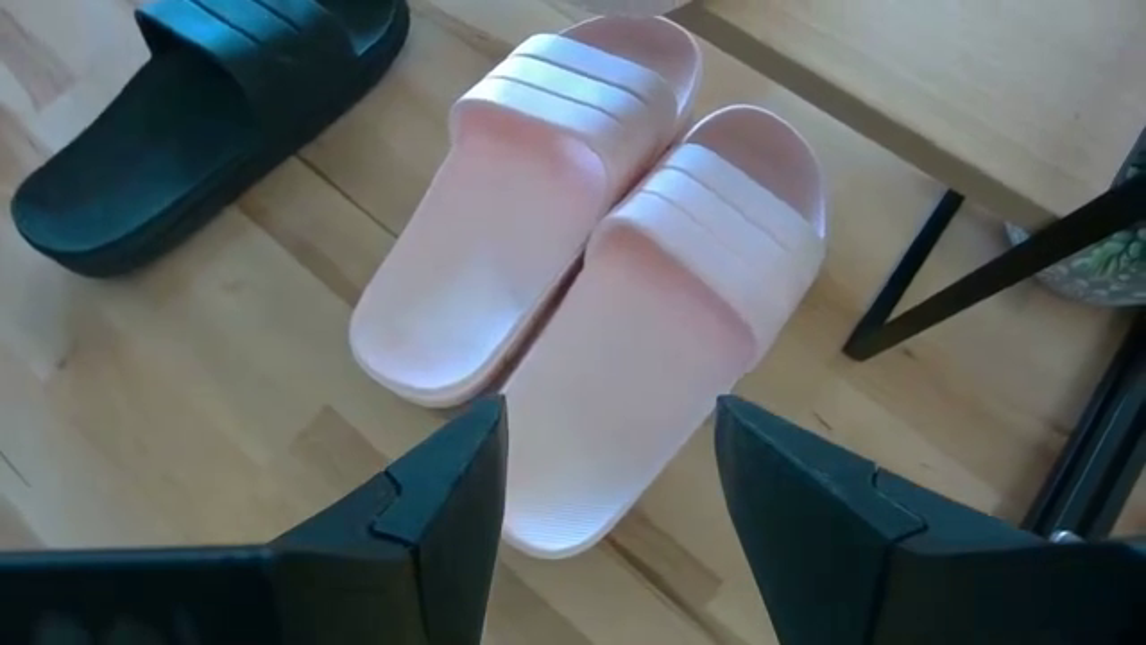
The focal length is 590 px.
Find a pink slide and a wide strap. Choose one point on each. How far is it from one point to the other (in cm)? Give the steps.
Pink slide: pixel (566, 122), depth ≈ 27.8 cm
Wide strap: pixel (745, 249), depth ≈ 25.7 cm
Gap across the image ≈ 10.1 cm
Depth gap = 27.8 − 25.7 = 2.1 cm
Total distance = √(gap across the image² + depth gap²) = √(10.1² + 2.1²) = 10.3 cm
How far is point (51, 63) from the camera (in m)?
0.359
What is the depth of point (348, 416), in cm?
29.5
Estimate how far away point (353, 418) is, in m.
0.295
